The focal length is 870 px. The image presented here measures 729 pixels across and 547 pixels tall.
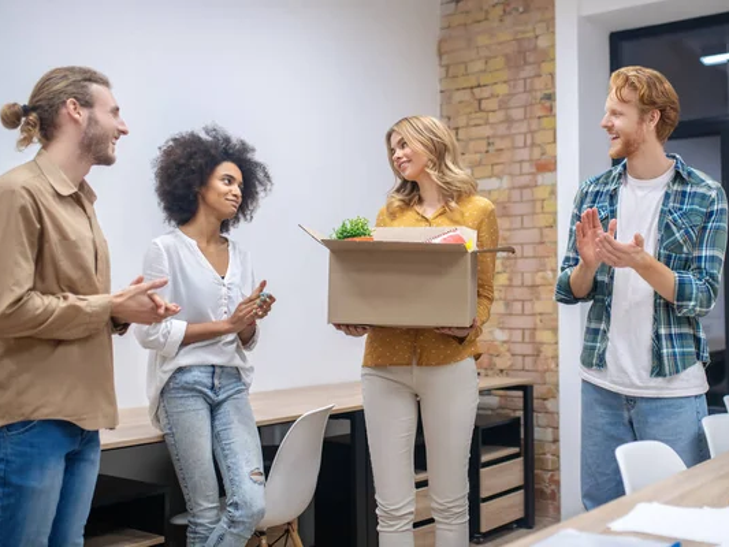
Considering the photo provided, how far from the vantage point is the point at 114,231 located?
3.53 metres

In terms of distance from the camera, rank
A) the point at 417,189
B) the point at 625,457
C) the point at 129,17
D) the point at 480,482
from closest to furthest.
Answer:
the point at 625,457 < the point at 417,189 < the point at 129,17 < the point at 480,482

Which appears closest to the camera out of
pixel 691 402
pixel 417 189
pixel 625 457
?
pixel 625 457

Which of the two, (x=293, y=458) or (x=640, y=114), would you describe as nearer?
(x=640, y=114)

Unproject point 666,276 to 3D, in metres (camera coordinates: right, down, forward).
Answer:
(0.81, 0.01, 2.34)

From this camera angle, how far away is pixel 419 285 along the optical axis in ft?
8.26

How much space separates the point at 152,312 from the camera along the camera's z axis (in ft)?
7.26

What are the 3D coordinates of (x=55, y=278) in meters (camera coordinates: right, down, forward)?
(-0.76, 0.01, 2.13)

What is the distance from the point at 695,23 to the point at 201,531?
12.7 feet

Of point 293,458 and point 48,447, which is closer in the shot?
point 48,447

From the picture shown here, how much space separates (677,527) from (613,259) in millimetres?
1039

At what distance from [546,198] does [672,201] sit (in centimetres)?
252

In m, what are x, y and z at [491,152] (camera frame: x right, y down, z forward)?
(0.76, -0.72, 5.21)

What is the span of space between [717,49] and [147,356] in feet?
11.4

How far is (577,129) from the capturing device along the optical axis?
15.9ft

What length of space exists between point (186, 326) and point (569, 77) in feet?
9.76

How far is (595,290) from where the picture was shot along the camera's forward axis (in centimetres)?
258

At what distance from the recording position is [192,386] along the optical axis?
278cm

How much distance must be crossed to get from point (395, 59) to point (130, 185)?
212 centimetres

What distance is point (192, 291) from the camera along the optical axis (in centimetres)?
291

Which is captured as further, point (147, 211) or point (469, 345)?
point (147, 211)

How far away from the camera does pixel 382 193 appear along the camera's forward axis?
5071 millimetres

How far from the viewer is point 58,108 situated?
7.41ft
